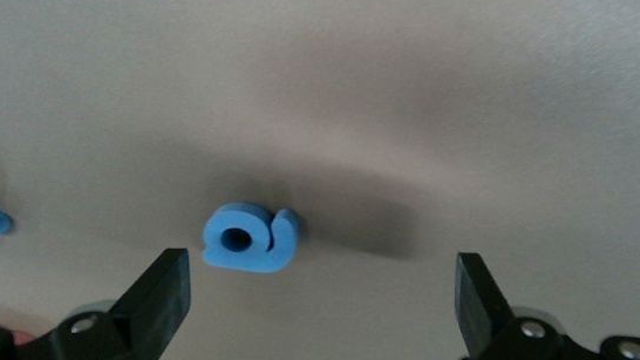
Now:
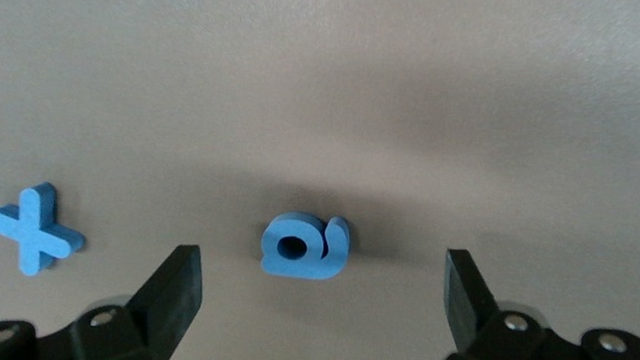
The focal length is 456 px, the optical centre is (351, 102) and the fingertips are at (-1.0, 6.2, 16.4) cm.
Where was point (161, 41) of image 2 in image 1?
[99, 12]
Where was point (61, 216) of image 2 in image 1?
out of view
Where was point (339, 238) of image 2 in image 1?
[286, 232]
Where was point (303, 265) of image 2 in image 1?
[247, 258]
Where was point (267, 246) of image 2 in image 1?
[210, 237]
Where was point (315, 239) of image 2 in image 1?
[261, 232]
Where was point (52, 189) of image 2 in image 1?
out of view
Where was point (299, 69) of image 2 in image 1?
[251, 52]
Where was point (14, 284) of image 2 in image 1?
out of view
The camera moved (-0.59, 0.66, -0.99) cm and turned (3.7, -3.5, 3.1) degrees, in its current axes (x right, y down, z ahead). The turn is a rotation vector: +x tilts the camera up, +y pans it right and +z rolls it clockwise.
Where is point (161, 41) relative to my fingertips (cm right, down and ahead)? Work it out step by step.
Same point in image 1: (99, 12)
Lens distortion: small
With the camera's turn undone = (99, 12) rotated by (-3.7, 3.5, -3.1) degrees = (133, 57)
Shift in x = 133 - 161 = -28 px
Pixels from centre = 133 - 351 = -218 px
Depth = (focal length × move right - pixels from centre × move ahead) / shift = (456 × (-0.59) - (-218) × (-0.99)) / (-28) = (-269.04 - 215.82) / (-28) = -484.86 / (-28) = 17.3 cm
Right of the camera = (x - centre x) × depth / focal length = (161 - 351) × 17.3 / 456 = -7.2 cm
Down from the camera = (y - centre y) × depth / focal length = (41 - 102) × 17.3 / 456 = -2.3 cm
Offset = (right, down, depth) - fingertips = (-7.2, -2.3, 17.3) - (-1.0, 6.2, 16.4) = (-6.2, -8.5, 0.9) cm
Is that point where the fingertips would close? no
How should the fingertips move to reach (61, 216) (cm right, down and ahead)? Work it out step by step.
Same point in image 1: out of view, so can't triangulate
Depth by eye ≈ 18.7 cm
Right of the camera ≈ -12.1 cm
Down from the camera ≈ 4.7 cm
Offset = (right, down, depth) - fingertips = (-12.1, 4.7, 18.7) - (-1.0, 6.2, 16.4) = (-11.1, -1.5, 2.3) cm
Is that point where the fingertips would close? no
